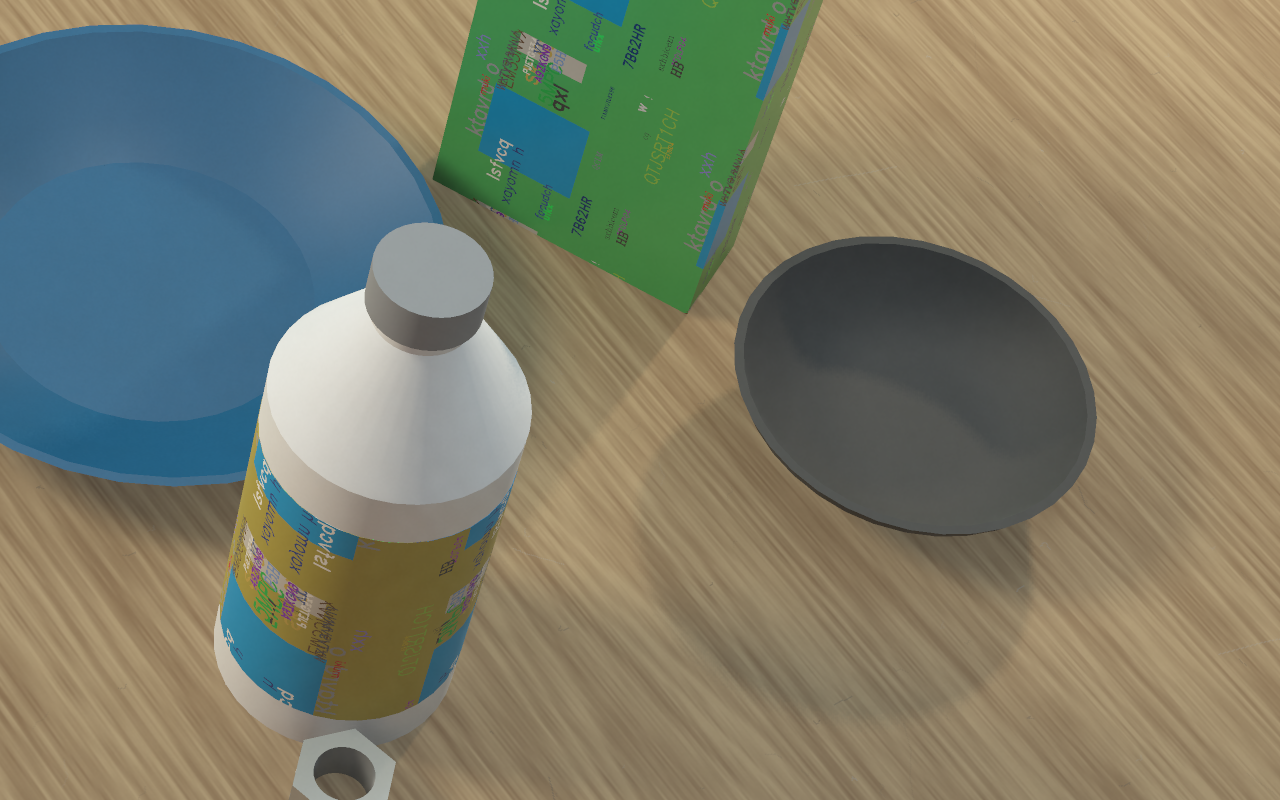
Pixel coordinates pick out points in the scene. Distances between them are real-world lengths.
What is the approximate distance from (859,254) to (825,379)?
0.042 m

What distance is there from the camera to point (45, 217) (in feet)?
3.359

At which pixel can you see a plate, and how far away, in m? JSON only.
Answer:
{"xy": [172, 240], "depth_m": 1.029}

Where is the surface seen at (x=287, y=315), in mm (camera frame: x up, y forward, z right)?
(25, 1021, -106)

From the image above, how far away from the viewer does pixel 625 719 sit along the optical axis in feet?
3.160

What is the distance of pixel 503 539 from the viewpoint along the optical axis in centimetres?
99.2

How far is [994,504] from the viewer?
102.7 cm

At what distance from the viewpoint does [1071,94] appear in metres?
1.158

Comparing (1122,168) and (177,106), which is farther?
(1122,168)

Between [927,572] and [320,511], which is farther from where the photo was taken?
[927,572]

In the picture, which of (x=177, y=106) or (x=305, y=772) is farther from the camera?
(x=177, y=106)

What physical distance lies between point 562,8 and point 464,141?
7.4 cm

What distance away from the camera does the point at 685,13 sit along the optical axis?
0.974m

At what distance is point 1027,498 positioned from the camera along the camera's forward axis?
102.4cm

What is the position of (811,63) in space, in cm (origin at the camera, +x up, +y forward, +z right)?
(11.3, 114.0, 5.7)

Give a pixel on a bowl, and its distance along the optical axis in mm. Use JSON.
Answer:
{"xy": [914, 386], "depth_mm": 1057}

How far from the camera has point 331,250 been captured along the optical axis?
1.035 meters

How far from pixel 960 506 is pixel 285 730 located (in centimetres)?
22.4

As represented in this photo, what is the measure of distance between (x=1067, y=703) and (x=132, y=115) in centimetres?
33.6
